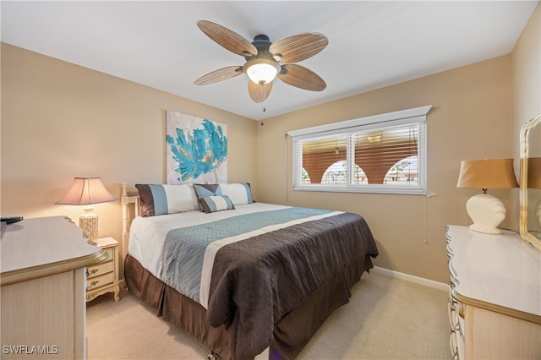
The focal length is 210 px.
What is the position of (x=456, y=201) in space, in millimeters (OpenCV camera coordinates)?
(2007, 232, 2297)

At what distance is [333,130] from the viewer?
10.5ft

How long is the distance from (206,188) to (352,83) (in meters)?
2.34

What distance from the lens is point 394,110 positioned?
2.68m

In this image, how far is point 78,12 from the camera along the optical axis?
1527mm

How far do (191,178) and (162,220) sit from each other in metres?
1.09

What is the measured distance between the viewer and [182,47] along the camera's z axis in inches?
76.3

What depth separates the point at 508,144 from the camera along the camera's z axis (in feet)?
6.73

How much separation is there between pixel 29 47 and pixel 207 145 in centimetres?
197

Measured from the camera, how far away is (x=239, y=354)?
1178 millimetres

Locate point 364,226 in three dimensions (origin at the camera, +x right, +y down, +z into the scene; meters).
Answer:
(1.08, 0.53, 2.45)

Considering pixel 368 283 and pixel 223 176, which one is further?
pixel 223 176

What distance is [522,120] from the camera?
1752mm

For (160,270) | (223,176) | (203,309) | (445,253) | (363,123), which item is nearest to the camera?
(203,309)

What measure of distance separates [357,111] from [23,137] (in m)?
3.65

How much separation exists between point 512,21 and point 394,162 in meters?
1.52

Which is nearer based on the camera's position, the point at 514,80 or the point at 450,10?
the point at 450,10

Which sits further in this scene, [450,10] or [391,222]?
[391,222]

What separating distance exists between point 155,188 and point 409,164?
3.09 m

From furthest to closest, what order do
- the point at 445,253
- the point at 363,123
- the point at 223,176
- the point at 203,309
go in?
1. the point at 223,176
2. the point at 363,123
3. the point at 445,253
4. the point at 203,309

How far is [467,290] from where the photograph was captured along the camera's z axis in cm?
77

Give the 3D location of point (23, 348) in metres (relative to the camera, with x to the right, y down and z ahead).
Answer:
(-0.72, 0.49, 0.62)

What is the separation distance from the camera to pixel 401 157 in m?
2.71
